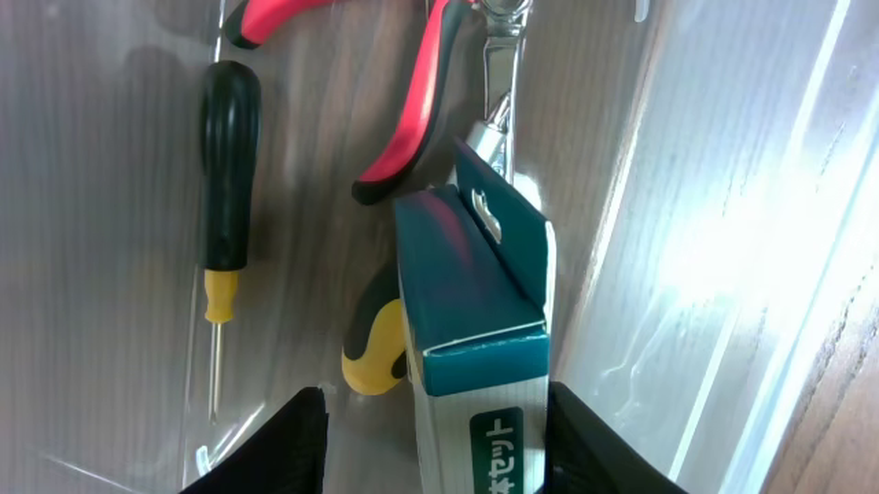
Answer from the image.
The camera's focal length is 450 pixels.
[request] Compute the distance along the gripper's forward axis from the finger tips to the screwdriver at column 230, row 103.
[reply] 3.7 in
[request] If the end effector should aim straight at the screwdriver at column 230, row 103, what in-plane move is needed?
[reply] 3.0 in to the left and 1.9 in up
